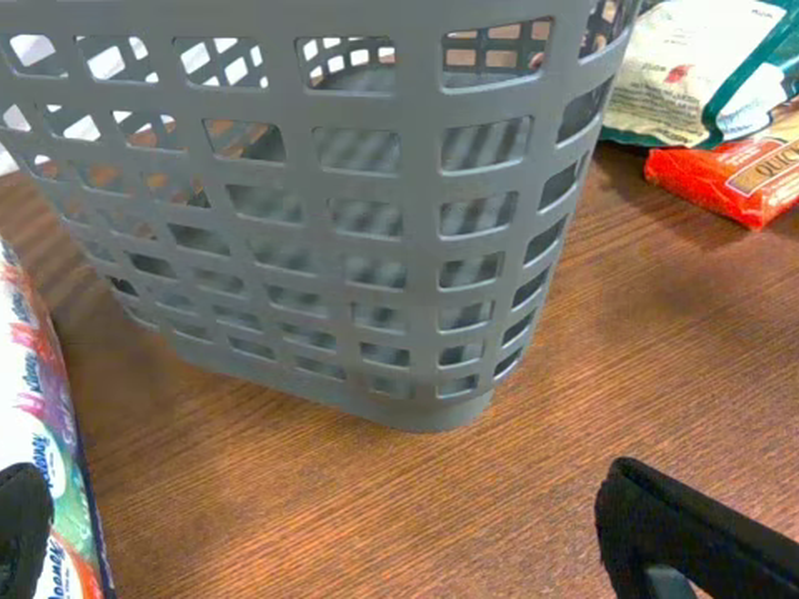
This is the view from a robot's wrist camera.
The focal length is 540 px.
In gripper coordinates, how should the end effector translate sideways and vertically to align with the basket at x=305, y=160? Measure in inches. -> Left by 0.3 inches, then up by 1.6 inches.
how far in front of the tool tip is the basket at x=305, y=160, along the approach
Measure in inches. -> 3.3 inches.
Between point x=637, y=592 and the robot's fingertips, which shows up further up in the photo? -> The robot's fingertips.
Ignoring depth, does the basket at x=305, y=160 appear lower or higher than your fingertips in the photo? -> Higher.
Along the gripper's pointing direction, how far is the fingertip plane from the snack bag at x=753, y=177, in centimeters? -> 26.7 centimeters.
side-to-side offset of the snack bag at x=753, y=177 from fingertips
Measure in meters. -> Right by 0.262 meters.
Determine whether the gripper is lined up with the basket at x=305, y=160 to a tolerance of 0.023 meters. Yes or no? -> No.
